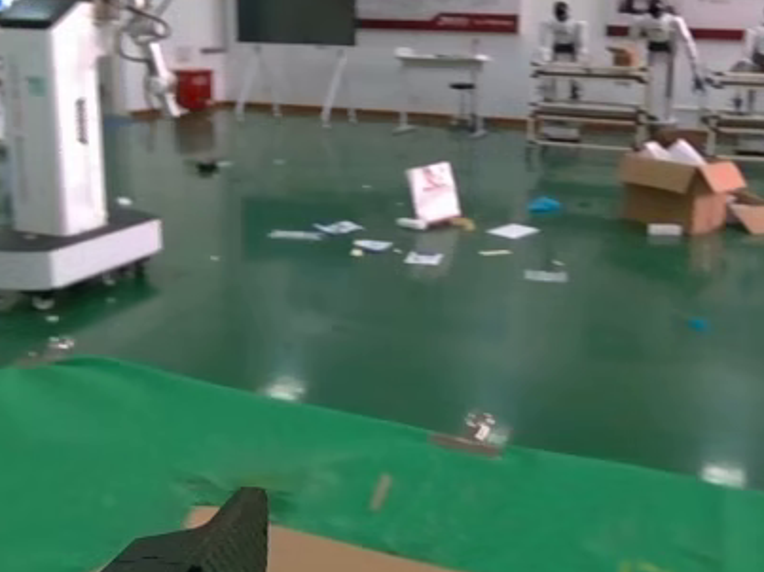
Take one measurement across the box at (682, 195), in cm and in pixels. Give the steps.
Real span ~ 61.0 cm
Edges: (622, 189), (727, 200)
Span in the image = sqrt((727 - 622)**2 + (200 - 189)**2) = 106 px
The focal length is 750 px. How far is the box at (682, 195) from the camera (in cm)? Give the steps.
Depth = focal length * real span / span in the image = 750 * 61.0 / 106 = 431.6 cm
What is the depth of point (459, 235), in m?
4.121
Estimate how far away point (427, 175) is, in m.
4.082
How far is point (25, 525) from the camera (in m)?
0.597
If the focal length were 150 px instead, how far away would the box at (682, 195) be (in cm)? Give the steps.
Depth = focal length * real span / span in the image = 150 * 61.0 / 106 = 86.3 cm
